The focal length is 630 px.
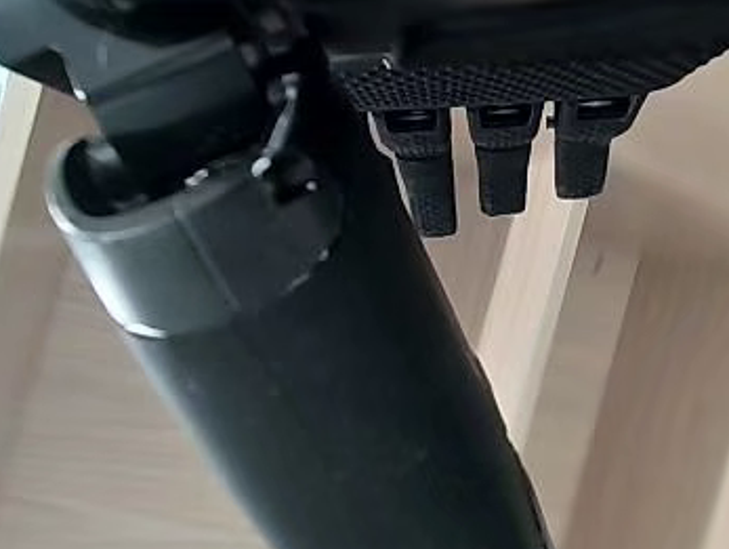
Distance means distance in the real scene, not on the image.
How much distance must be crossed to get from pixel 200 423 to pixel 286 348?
0.047ft

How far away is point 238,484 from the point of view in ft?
0.252

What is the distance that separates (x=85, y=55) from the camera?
6.0 centimetres

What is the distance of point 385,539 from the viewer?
0.265 ft

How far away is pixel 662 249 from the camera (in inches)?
20.12

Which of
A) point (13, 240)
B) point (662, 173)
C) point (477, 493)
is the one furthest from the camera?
point (662, 173)

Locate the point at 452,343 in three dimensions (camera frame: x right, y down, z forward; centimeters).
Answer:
(1.1, 0.9, 7.9)

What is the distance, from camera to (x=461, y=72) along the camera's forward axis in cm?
7.5

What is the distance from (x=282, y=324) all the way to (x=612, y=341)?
49.9 cm

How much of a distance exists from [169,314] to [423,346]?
0.092 feet

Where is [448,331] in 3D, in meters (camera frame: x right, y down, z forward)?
(0.011, 0.007, 0.079)

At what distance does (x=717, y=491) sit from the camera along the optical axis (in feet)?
1.716

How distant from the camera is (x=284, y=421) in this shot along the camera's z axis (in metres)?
0.071

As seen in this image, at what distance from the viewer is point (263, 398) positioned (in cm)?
6.9

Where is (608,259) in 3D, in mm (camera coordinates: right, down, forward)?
(199, -12, 505)

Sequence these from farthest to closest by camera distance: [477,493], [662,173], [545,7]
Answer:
[662,173] > [477,493] > [545,7]

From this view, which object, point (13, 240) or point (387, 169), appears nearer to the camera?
point (387, 169)

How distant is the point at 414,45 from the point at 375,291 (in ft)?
0.083

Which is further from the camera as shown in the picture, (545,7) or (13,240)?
(13,240)

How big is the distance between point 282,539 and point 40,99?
12.31 inches

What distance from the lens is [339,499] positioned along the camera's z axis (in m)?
0.077

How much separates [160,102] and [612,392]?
0.522 metres

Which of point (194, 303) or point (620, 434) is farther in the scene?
point (620, 434)
